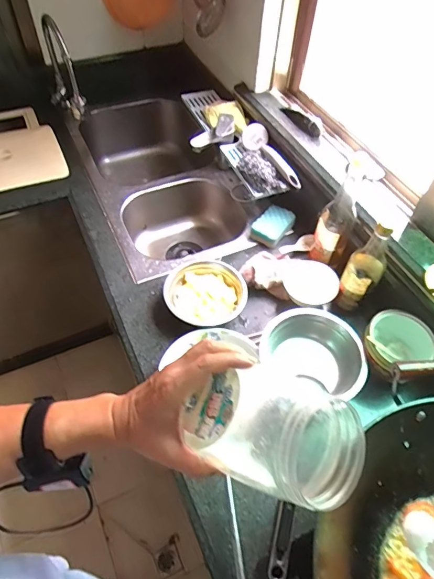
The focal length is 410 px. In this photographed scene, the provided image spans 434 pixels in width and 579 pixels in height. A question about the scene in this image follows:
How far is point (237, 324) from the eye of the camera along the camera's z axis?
2.848 ft

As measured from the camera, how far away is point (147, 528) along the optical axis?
138.3 cm

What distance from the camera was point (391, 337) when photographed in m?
0.842

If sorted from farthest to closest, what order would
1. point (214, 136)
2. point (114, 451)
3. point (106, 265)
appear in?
point (114, 451) → point (214, 136) → point (106, 265)

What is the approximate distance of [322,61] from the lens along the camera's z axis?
117.5 centimetres

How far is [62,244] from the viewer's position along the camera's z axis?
1187 mm

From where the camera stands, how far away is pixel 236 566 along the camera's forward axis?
0.586m

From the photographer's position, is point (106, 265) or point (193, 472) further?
point (106, 265)

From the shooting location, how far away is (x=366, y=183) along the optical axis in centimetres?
93.4

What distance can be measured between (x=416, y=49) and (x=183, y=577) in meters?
1.800

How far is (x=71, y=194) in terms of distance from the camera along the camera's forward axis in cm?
111.9

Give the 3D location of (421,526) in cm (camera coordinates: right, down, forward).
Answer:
(17.0, 19.8, 34.4)

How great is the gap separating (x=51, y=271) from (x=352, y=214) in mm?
925

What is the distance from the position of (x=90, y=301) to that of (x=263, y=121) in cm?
87.6

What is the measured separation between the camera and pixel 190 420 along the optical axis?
1.423 ft

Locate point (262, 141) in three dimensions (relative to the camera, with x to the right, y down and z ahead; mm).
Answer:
(122, -395, 1099)

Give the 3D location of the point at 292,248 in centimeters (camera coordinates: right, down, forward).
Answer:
(18.0, -9.9, 98.7)

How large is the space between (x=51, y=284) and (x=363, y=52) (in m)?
1.198

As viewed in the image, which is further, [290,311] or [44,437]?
[290,311]

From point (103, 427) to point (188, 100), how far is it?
3.774 ft

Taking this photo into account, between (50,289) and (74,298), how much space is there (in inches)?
4.43

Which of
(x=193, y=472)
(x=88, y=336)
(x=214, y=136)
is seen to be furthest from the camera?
(x=88, y=336)

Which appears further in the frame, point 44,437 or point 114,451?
point 114,451
